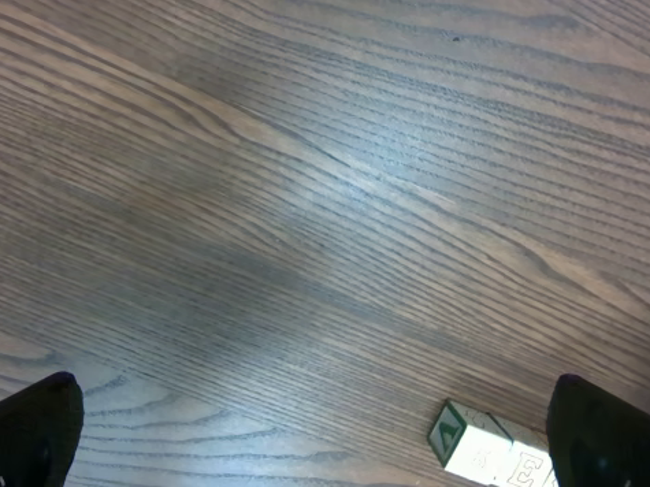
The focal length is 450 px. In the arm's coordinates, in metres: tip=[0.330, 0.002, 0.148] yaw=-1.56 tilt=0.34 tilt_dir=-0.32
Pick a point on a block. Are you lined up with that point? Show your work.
Block: pixel (468, 441)
Where the gripper would land: (275, 264)
Gap right in the image ≈ 0.105 m
Gap up in the image ≈ -0.095 m
Image right, in the arm's axes = (cos(yaw), sin(yaw)) = (cos(-1.56), sin(-1.56)) = (0.011, -1.000)
Image up, in the arm's axes = (-sin(yaw), cos(yaw)) = (1.000, 0.011)
Move = gap right × image right + gap up × image up = 0.105 × (0.011, -1.000) + (-0.095) × (1.000, 0.011) = (-0.094, -0.106) m
New position = tip + move = (0.330, 0.002) + (-0.094, -0.106) = (0.236, -0.104) m
Length of the move = √((-0.094)² + (-0.106)²) = 0.142 m
Lined up (within 0.02 m)? 0.142 ≥ 0.02, so no
